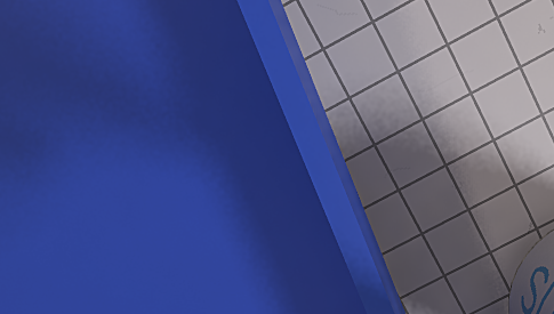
Q1. Is the spot at (430, 284) in excess of 3.8 inches from the lens? Reply YES or NO.
A1. YES

Q2. depth from camera for the spot at (487, 77)
A2. 7 inches

Q3. What's the camera depth reading for the spot at (215, 276)?
A3. 8 inches

Q4. Tell me how far it is between the spot at (462, 274) and the spot at (215, 276).
A4. 3 inches

Q5. Give me the range from the camera to the spot at (327, 57).
A5. 7 inches

Q6. How far is the spot at (530, 95) from where the picture was taken?
A6. 7 inches

Q7. If I drew a straight line from the spot at (327, 57) to the spot at (430, 284), how long would it be?
A7. 3 inches

